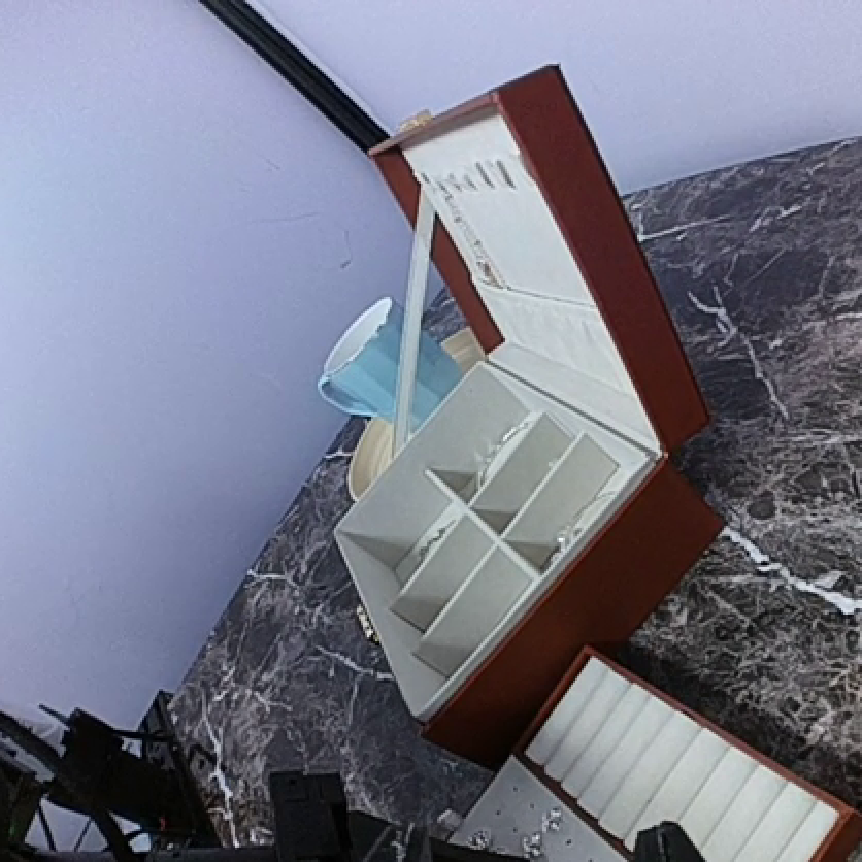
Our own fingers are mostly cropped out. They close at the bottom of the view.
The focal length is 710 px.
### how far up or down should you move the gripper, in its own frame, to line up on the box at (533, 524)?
Shift 0.101 meters down.

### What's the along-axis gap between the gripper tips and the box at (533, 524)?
The box at (533, 524): 0.294 meters.

